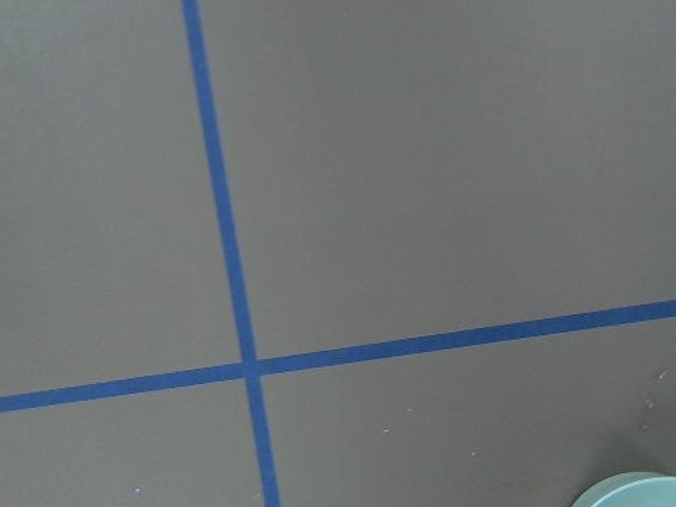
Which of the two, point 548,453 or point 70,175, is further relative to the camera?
point 70,175

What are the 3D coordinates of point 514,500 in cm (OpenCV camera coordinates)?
(11.0, 15.4, 39.5)

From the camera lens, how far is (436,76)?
40.2cm

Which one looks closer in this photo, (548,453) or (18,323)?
(548,453)

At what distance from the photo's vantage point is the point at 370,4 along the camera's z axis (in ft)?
1.333

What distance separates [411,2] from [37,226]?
27.8cm

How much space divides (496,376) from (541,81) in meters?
0.182

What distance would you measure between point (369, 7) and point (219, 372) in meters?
0.247

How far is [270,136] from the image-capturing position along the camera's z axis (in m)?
0.412

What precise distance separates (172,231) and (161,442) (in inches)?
5.37

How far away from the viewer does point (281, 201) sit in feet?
1.347

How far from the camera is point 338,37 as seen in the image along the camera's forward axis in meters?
0.408

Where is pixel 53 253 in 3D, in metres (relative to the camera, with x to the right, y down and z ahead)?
(-0.184, 0.000, 0.424)

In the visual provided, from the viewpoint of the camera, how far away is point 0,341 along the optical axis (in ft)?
1.400

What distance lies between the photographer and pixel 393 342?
403mm

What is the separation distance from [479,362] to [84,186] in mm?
275

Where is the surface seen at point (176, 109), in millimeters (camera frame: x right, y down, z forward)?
(-102, -91, 417)

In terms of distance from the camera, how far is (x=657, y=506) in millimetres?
386

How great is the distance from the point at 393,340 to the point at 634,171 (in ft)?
0.586

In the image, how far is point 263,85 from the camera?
1.352 feet

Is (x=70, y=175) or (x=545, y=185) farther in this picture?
(x=70, y=175)
